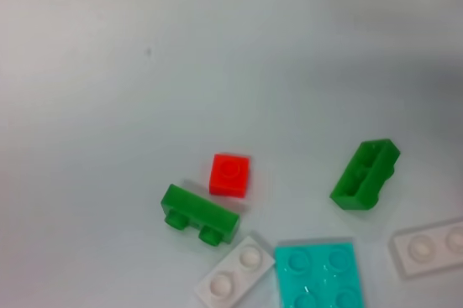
Question: Which vertical edge of the picture, left or right, is furthest from the teal block at column 318, row 277?
Answer: left

Question: Discarding the one that sits lower in the picture, which of the green block at column 370, row 166 or the teal block at column 318, row 277 is kept?
Answer: the green block

